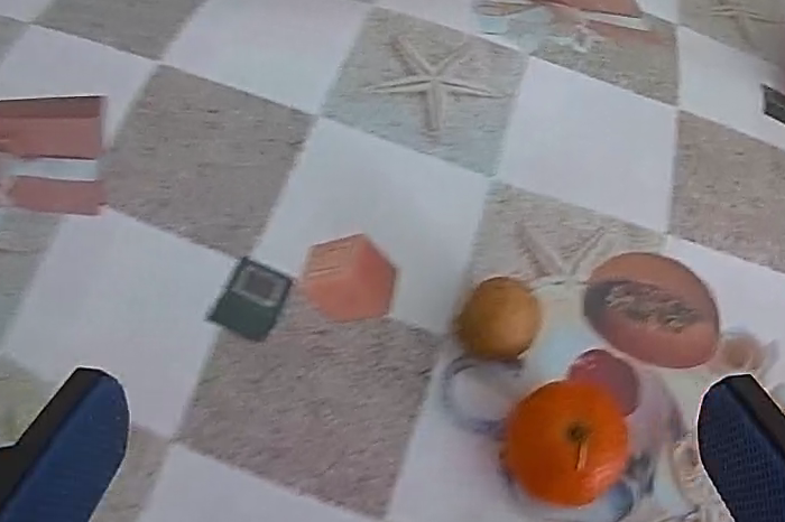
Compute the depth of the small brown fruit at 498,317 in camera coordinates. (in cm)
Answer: 19.9
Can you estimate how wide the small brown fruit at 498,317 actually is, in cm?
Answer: 2.4
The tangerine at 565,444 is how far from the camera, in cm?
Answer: 17.7
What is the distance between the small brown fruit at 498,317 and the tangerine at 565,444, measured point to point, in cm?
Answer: 4.3
